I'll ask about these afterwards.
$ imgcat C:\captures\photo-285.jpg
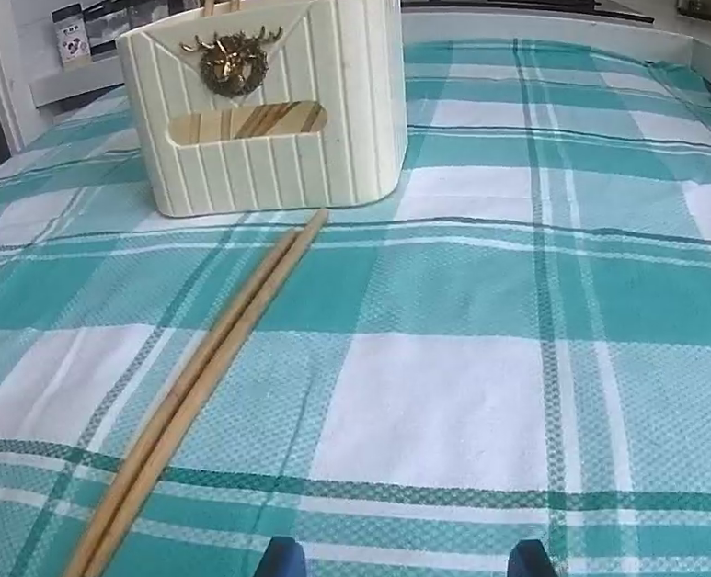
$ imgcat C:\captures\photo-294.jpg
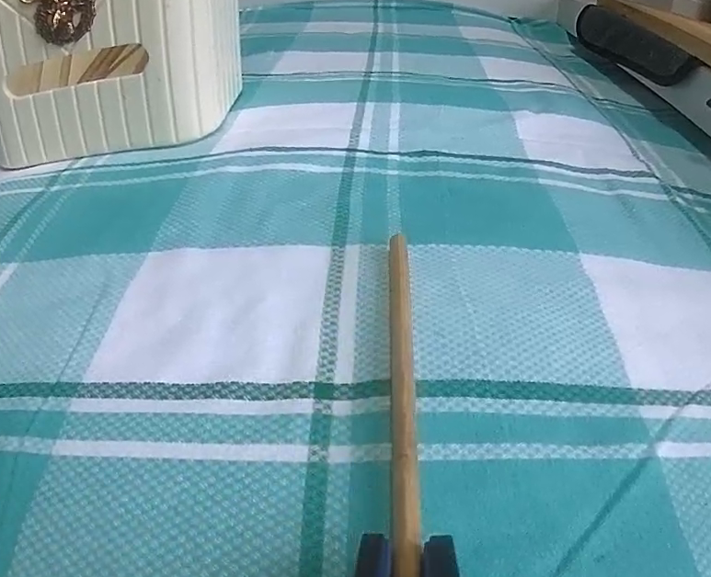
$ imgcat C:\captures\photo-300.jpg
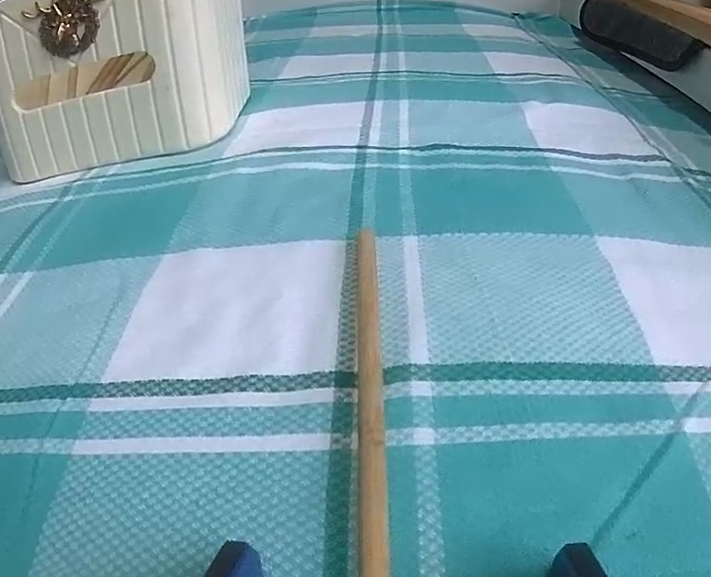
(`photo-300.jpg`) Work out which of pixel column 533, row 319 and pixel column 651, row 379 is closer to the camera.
pixel column 651, row 379

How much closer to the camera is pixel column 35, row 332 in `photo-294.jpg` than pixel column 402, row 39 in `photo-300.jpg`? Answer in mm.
361

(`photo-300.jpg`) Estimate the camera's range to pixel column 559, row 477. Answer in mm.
128

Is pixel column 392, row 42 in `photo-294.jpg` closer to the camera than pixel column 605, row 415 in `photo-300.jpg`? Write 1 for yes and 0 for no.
0

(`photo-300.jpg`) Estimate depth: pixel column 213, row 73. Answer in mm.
310

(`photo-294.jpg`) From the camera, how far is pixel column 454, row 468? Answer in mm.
140

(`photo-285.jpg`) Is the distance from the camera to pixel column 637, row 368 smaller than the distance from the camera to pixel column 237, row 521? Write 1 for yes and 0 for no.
0

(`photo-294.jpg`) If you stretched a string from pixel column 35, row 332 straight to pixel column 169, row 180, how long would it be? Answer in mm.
118

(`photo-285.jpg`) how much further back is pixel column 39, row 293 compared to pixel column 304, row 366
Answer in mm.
83

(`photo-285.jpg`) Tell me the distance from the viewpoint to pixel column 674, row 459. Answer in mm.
159

